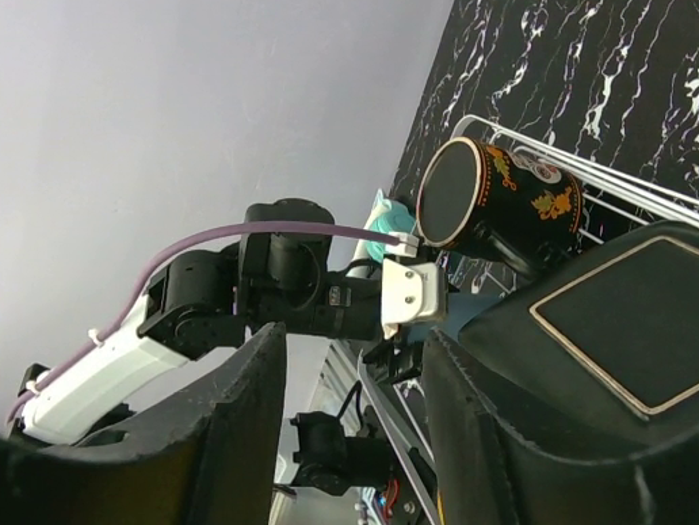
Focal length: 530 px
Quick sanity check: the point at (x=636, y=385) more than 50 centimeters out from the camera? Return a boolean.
false

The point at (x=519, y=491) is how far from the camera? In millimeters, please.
about 61 millimeters

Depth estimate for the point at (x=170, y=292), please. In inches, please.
about 17.0 inches

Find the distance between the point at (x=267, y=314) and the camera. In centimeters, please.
about 44.7 centimeters

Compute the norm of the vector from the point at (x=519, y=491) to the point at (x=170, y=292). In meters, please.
about 0.406 meters

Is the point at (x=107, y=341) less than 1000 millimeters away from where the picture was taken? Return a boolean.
true

